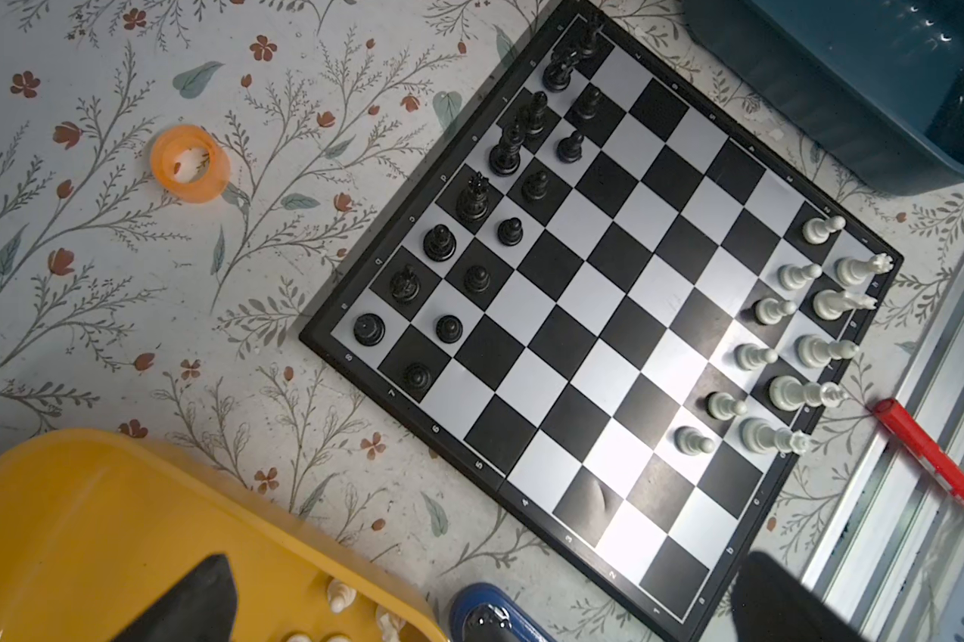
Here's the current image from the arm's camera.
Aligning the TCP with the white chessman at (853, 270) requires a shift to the right.
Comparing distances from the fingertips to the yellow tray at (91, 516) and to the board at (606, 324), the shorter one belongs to the board.
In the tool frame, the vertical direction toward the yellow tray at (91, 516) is down.
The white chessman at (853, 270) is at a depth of 13in.
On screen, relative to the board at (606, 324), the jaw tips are lower.
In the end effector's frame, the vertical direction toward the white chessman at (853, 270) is down.
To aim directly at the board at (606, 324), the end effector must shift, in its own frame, down.
